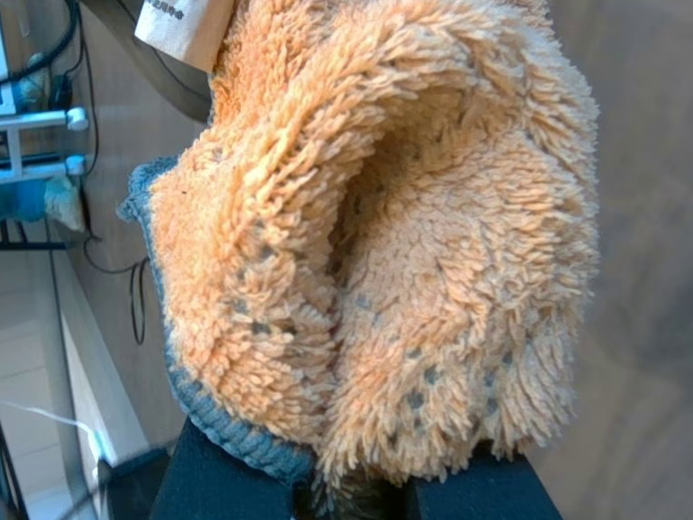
- Distance, pixel [647, 191] to pixel [688, 486], in inches?
= 6
- Give me the range from the camera to pixel [673, 315]. I need it in inches.
= 11
- distance camera pixel [688, 486]
I need it in inches.
= 12
